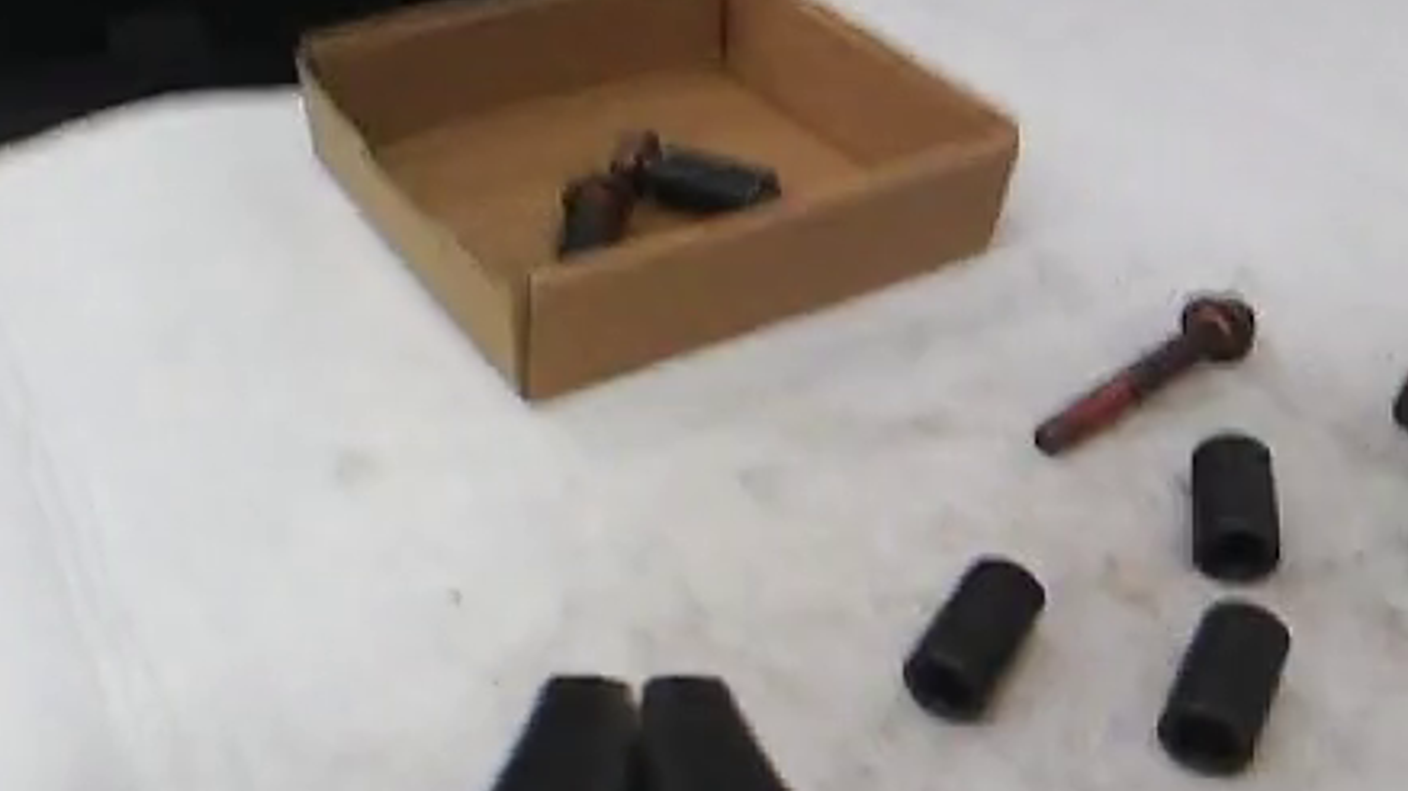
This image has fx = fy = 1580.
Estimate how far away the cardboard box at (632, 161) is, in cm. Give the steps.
Real size ≈ 16.4 cm
Edge pixels: (382, 229), (941, 79)
Size in pixels = √((941 − 382)² + (229 − 79)²) = 579 px
Distance from the camera = focal length × real size / size in pixels = 1580 × 16.4 / 579 = 44.8 cm
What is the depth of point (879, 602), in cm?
32.5
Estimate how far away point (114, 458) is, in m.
0.358
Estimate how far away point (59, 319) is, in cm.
39.9
